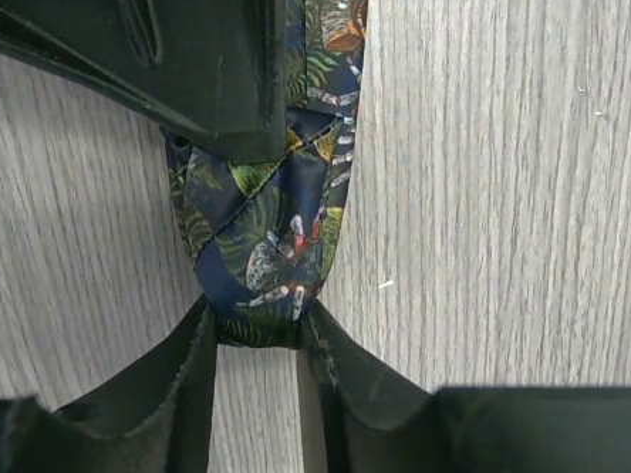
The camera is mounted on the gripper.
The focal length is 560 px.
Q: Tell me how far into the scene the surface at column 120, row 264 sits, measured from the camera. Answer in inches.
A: Its depth is about 5.7 in.
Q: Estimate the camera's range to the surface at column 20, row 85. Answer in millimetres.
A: Close to 127 mm.
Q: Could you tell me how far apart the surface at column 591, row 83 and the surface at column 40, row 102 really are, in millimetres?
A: ~136 mm
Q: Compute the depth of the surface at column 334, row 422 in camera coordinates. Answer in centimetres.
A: The depth is 7.6 cm.
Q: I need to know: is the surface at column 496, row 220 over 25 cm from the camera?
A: nope
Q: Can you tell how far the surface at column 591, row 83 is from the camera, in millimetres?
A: Roughly 145 mm from the viewpoint.
